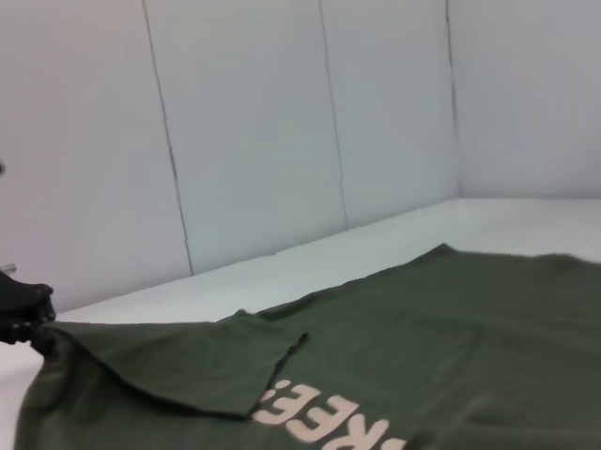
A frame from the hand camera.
| the surface at (321, 17) observed depth | 1.16 metres. |
| the surface at (494, 98) range from camera | 1.31 metres. |
| the surface at (402, 236) depth from viewpoint | 1.10 metres. |
| nearer of the surface at (49, 71) and the surface at (560, 382) | The surface at (560, 382). |
| viewer distance to the surface at (200, 250) | 1.05 metres. |
| the surface at (394, 375) z-depth | 0.50 metres. |
| 3D distance between the surface at (200, 250) and the surface at (321, 17) | 0.54 metres. |
